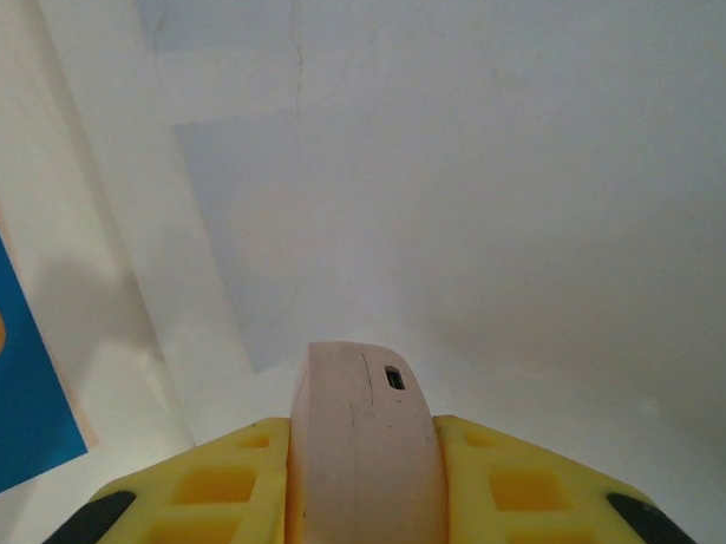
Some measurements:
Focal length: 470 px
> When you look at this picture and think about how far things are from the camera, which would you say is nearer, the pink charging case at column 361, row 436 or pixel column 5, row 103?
The pink charging case at column 361, row 436.
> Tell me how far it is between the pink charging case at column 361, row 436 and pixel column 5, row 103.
28.7 in.
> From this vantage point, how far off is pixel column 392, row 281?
5.4 in.
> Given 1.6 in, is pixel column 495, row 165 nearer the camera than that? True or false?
False.
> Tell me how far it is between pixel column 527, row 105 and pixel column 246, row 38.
4.7 in.
